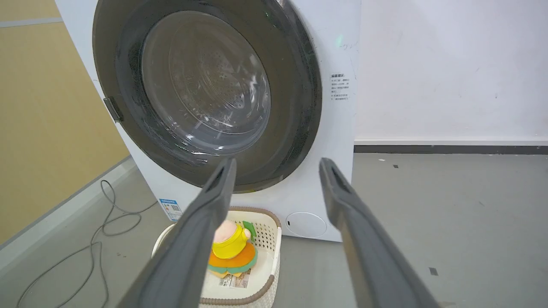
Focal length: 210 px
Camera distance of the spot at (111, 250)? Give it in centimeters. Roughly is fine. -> 72 cm
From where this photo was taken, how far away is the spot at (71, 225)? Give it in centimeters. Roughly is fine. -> 86 cm
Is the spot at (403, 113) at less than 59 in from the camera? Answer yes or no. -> Yes
